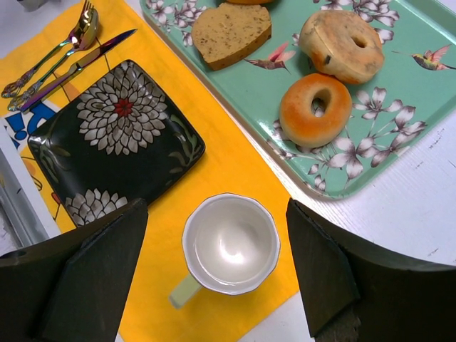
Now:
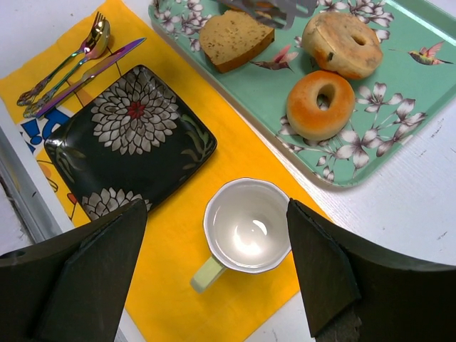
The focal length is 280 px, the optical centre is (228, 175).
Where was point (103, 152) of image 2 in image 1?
[89, 151]
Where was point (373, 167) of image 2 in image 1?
[367, 178]
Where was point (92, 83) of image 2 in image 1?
[80, 77]
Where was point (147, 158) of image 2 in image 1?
[134, 159]
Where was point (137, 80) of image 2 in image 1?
[126, 75]
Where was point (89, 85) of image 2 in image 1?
[76, 79]
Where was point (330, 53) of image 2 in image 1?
[328, 56]
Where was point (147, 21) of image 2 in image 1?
[138, 11]
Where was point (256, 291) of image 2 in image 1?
[240, 302]
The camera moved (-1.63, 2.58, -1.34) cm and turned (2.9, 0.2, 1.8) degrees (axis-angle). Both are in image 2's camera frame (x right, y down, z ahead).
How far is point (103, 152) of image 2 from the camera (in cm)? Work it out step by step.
In image 1: (89, 151)
Lens distortion: small
Corrected for the turn = (89, 151) rotated by (-2.9, -0.2, -1.8) degrees = (88, 170)
Parallax in y = 170 - 152 = 18 px
Pixels from centre = 170 - 175 = -5 px
Depth = (focal length * move down - pixels from centre * move ahead) / parallax = (280 * 2.58 - (-5) * (-1.34)) / 18 = (722.4 - 6.7) / 18 = 715.7 / 18 = 39.8 cm
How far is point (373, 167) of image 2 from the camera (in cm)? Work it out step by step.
In image 1: (367, 178)
Lens distortion: small
Corrected for the turn = (367, 178) rotated by (-2.9, -0.2, -1.8) degrees = (366, 188)
Parallax in y = 188 - 167 = 21 px
Pixels from centre = 188 - 175 = 13 px
Depth = (focal length * move down - pixels from centre * move ahead) / parallax = (280 * 2.58 - 13 * (-1.34)) / 21 = (722.4 - (-17.42)) / 21 = 739.82 / 21 = 35.2 cm
